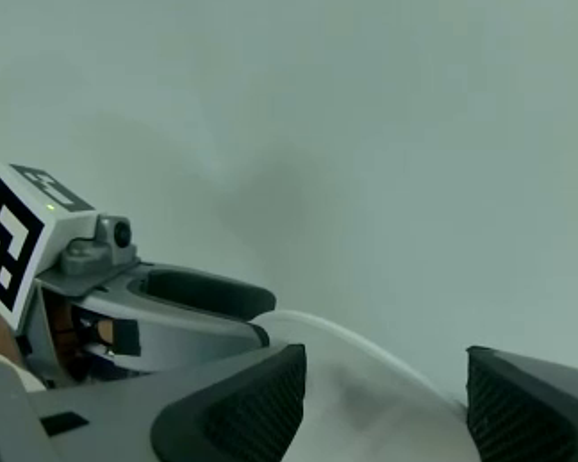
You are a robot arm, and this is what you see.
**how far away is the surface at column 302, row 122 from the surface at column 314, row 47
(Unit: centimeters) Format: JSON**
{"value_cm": 13.9}

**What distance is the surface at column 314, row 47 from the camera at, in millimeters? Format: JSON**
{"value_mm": 405}

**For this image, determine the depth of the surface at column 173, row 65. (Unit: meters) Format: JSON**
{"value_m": 0.772}

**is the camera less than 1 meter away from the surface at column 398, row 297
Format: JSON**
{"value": true}

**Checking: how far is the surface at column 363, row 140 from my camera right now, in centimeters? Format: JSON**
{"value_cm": 40.1}

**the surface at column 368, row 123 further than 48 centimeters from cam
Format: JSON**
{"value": false}

